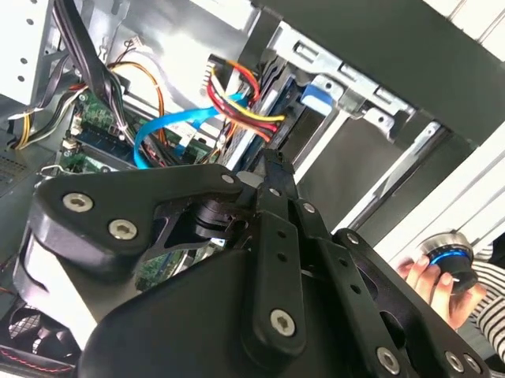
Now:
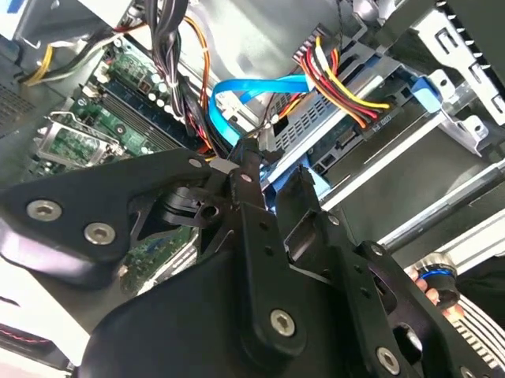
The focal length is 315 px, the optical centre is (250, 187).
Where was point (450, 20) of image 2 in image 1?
[301, 33]
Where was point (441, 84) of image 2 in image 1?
[327, 87]
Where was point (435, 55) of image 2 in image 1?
[301, 66]
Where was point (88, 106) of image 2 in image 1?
[74, 156]
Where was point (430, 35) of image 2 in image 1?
[288, 50]
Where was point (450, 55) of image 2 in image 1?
[315, 63]
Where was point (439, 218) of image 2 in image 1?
[370, 212]
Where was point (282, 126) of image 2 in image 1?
[228, 144]
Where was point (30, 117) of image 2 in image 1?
[22, 176]
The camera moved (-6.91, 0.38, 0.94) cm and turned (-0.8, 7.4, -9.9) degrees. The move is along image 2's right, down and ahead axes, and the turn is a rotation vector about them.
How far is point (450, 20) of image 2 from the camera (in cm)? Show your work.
Same point in image 1: (301, 33)
Lens distortion: small
With the camera's turn undone = (301, 33) rotated by (0.8, -7.4, 9.9) degrees = (286, 38)
Shift in x = 286 - 450 = -164 px
Pixels from centre = 286 - 250 = 36 px
Depth = (focal length × move right - pixels from centre × move ahead) / shift = (315 × (-6.91) - 36 × 0.94) / (-164) = (-2176.65 - 33.84) / (-164) = -2210.49 / (-164) = 13.5 cm
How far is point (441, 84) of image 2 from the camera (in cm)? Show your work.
Same point in image 1: (327, 87)
Lens distortion: small
With the camera's turn undone = (327, 87) rotated by (0.8, -7.4, 9.9) degrees = (301, 96)
Shift in x = 301 - 441 = -140 px
Pixels from centre = 301 - 250 = 51 px
Depth = (focal length × move right - pixels from centre × move ahead) / shift = (315 × (-6.91) - 51 × 0.94) / (-140) = (-2176.65 - 47.94) / (-140) = -2224.59 / (-140) = 15.9 cm
